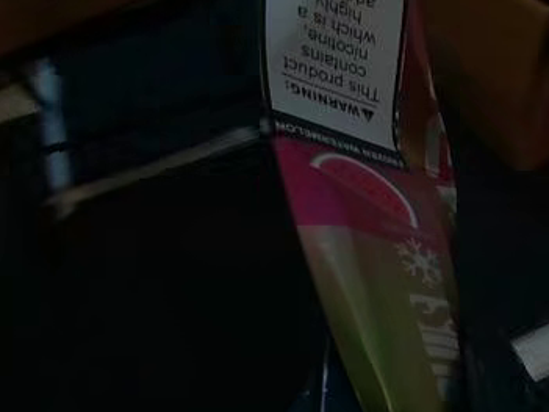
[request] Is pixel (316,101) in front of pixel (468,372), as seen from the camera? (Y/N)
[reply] N
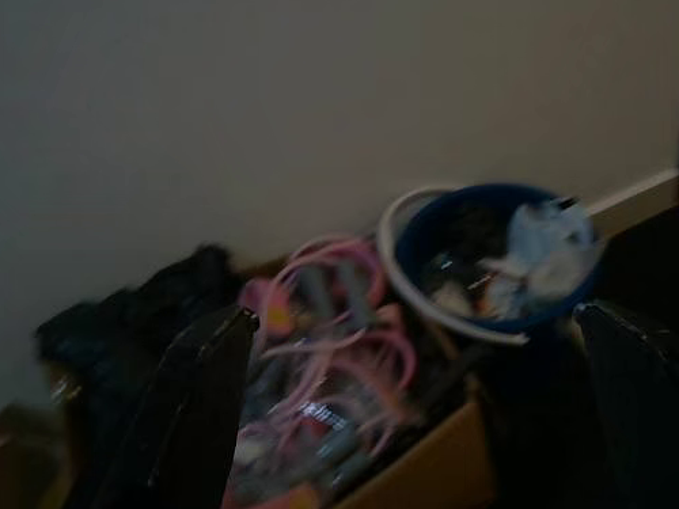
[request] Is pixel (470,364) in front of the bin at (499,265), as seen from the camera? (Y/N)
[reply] Y
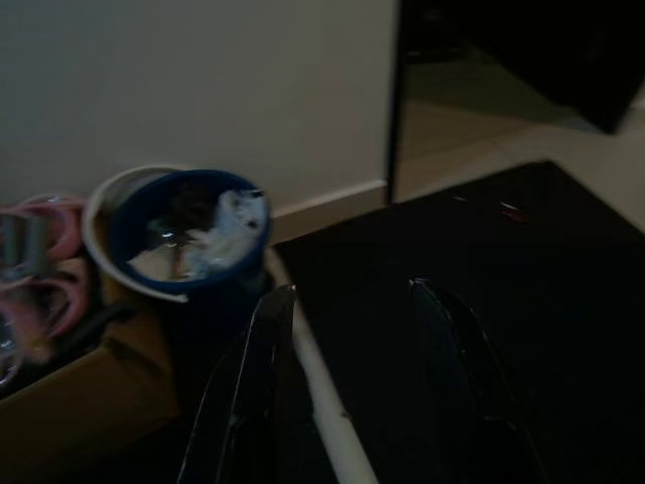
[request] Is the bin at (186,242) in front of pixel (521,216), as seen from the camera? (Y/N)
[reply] Y
